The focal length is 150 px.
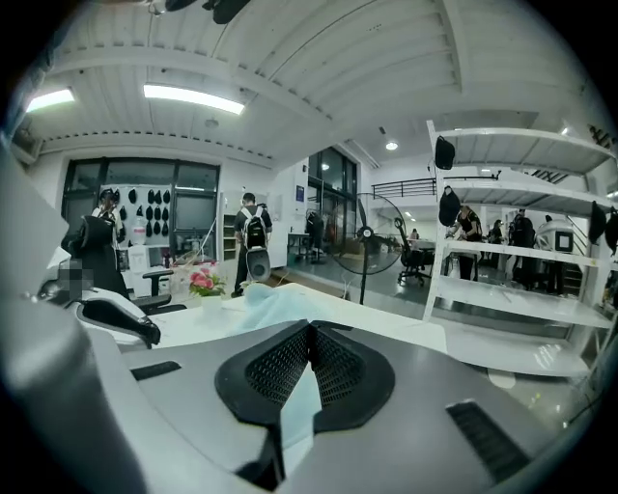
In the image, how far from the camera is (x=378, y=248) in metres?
1.346

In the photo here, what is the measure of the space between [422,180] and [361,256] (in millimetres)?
6174

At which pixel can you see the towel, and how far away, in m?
[270,301], 0.546 m

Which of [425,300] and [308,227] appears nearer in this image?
[425,300]

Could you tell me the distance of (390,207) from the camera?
128.3cm

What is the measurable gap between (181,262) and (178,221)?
0.873m

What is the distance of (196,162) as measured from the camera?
2.369 meters

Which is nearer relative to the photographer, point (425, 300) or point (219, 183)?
point (425, 300)

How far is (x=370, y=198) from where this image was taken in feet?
4.316

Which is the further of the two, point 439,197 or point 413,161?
point 413,161

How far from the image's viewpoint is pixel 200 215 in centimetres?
259.6

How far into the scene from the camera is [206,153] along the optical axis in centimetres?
220.3

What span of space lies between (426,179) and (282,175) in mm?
5681

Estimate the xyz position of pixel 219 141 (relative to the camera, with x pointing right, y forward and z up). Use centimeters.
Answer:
(-177.0, 219.9, 212.3)

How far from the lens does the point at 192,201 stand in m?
2.458

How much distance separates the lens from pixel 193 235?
252.9 centimetres

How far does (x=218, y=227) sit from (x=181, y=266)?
100.0 cm

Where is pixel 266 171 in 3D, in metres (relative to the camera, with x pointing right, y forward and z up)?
(-1.056, 3.175, 1.879)
